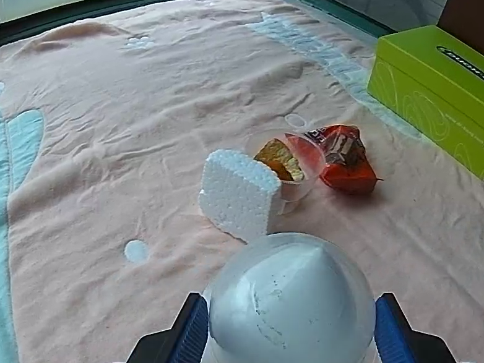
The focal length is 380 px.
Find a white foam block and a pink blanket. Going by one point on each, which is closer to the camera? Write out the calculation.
White foam block: pixel (239, 191), depth ≈ 25.9 cm
Pink blanket: pixel (98, 121), depth ≈ 35.3 cm
Compare the depths: 25.9 < 35.3
Closer to the camera: white foam block
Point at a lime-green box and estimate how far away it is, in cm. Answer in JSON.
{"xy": [428, 76], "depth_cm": 41.6}
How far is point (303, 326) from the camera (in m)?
0.12
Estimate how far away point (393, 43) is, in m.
0.43
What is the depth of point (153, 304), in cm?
24.0
